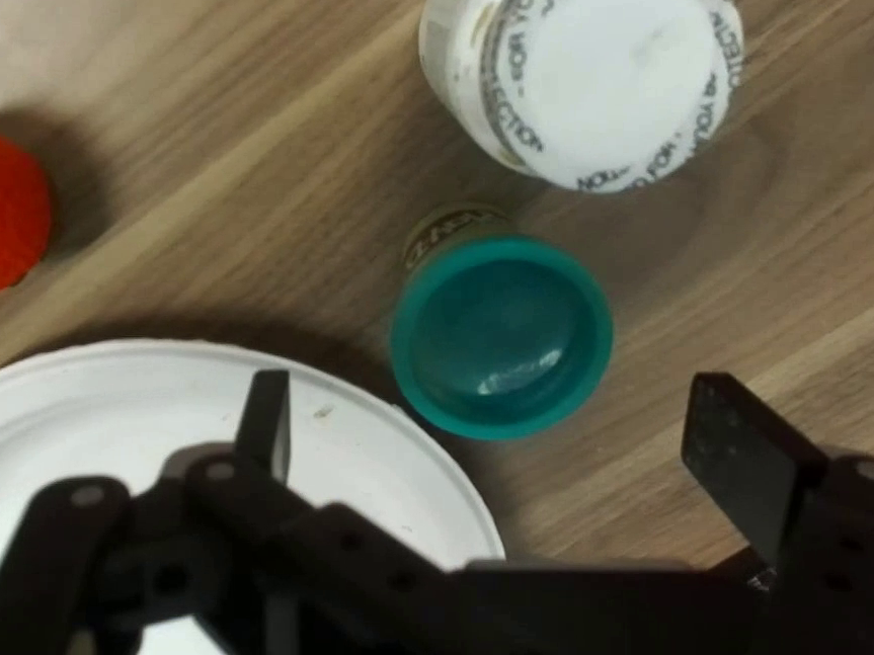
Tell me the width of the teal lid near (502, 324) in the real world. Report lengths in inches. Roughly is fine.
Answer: 2 in
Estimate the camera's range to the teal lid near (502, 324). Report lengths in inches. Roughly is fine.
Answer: 7 in
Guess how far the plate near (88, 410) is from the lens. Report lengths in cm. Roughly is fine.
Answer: 23 cm
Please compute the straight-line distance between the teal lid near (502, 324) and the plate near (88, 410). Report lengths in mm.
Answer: 131 mm
